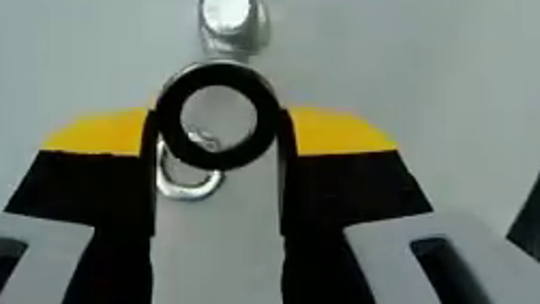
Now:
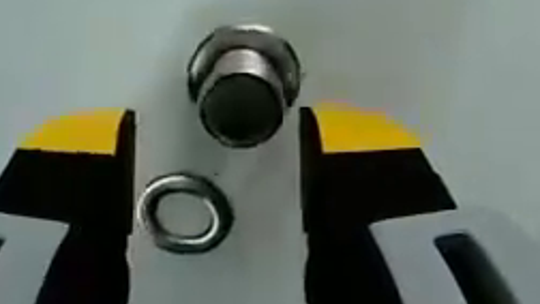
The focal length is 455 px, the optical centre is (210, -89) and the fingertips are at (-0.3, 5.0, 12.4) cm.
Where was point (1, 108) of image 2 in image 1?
[10, 116]
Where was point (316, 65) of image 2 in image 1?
[285, 63]
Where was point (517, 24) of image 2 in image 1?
[457, 7]
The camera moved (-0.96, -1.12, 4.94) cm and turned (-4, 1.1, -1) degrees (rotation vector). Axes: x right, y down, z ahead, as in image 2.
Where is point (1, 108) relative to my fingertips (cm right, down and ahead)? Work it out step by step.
Same point in image 1: (10, 116)
Lens distortion: too large to triangulate
Estimated depth: about 15.8 cm
Right of the camera: about -8.5 cm
Down from the camera: about 8.0 cm
From the fingertips = (right, down, depth) - fingertips = (-8.5, 8.0, 15.8) - (-0.3, 5.0, 12.4) = (-8.2, 3.0, 3.4) cm
Would the fingertips close on that exact spot? no
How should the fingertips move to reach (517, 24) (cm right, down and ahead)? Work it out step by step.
Same point in image 1: (457, 7)
Lens distortion: too large to triangulate
Estimated depth: about 15.2 cm
Right of the camera: about 12.6 cm
Down from the camera: about 4.7 cm
From the fingertips = (right, down, depth) - fingertips = (12.6, 4.7, 15.2) - (-0.3, 5.0, 12.4) = (12.9, -0.3, 2.8) cm
Would the fingertips close on that exact spot? no
